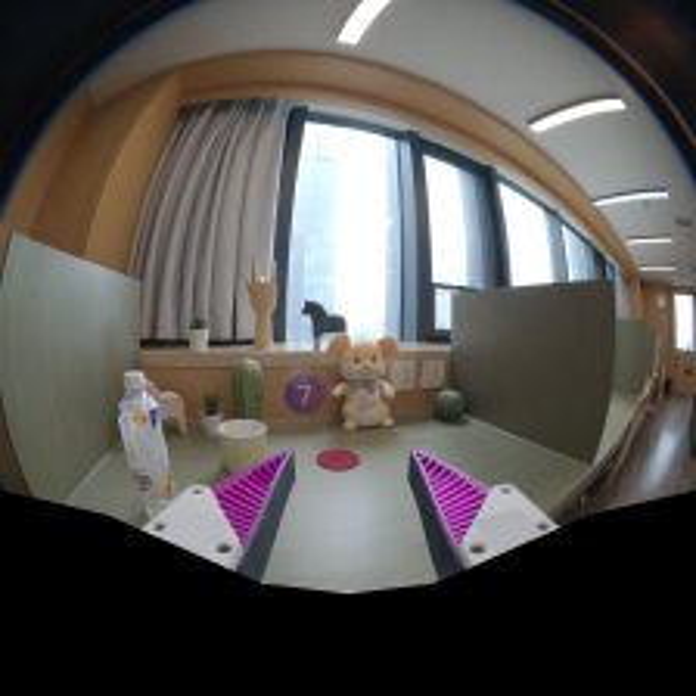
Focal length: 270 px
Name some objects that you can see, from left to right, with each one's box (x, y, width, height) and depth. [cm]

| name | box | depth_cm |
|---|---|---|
| clear plastic bottle | [118, 370, 56, 149] | 24.1 |
| gray curtain | [127, 99, 162, 243] | 89.1 |
| small potted plant | [190, 314, 18, 37] | 66.6 |
| green cactus | [190, 314, 18, 15] | 66.9 |
| small potted plant | [199, 395, 22, 40] | 60.0 |
| green cactus | [205, 395, 16, 21] | 60.0 |
| green cactus | [233, 357, 31, 62] | 62.8 |
| wooden hand model | [245, 258, 32, 90] | 78.7 |
| black horse figurine | [301, 301, 47, 47] | 83.2 |
| red round coaster | [317, 451, 43, 21] | 52.6 |
| plush mouse toy | [326, 332, 72, 97] | 69.8 |
| green cactus | [432, 388, 31, 35] | 75.4 |
| gray curtain | [544, 208, 25, 75] | 202.9 |

